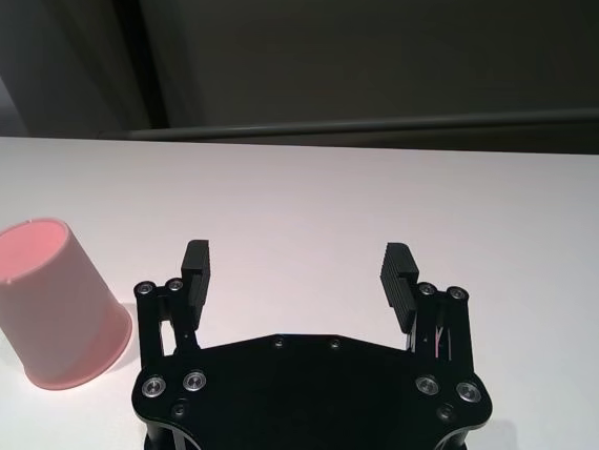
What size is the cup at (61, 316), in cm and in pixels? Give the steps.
Physical size ≈ 9.9 cm
Edges: (10, 227), (96, 375)
Size in the image = √((96 - 10)² + (375 - 227)²) = 171 px
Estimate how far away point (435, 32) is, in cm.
78.9
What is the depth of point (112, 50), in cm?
87.1
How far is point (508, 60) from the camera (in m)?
0.80
